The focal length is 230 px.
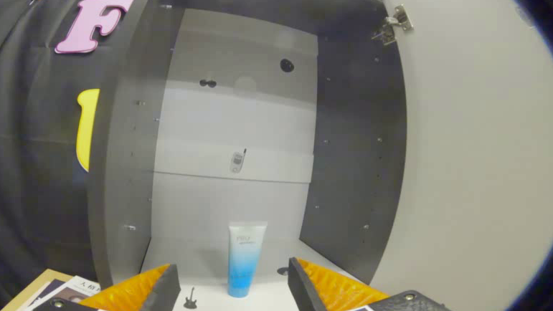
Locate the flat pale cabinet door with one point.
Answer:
(484, 151)

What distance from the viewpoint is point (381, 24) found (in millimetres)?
334

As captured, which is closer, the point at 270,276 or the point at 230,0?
the point at 270,276

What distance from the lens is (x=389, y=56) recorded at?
0.337 meters

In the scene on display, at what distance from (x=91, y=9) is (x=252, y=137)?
34.89 inches

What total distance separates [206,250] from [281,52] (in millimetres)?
560

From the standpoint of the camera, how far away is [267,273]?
1.170 feet

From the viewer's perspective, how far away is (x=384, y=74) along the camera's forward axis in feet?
1.163

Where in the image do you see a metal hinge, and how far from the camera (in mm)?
(389, 24), 306 mm

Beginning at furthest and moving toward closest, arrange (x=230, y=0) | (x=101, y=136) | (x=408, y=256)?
(x=230, y=0) → (x=408, y=256) → (x=101, y=136)

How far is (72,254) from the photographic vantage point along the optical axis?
449 mm

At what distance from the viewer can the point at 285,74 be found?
543 mm

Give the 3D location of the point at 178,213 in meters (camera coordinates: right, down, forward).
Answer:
(-0.202, 0.142, 0.435)

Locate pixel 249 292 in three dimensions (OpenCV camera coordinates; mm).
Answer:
(-29, 234, 286)

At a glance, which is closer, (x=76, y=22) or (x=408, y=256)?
(x=408, y=256)

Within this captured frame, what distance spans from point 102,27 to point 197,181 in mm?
749

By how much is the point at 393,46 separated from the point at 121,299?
0.484 m

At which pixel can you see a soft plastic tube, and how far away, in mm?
(244,259), 267 mm

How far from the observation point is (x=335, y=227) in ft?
1.439

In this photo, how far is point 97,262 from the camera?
5.07 inches
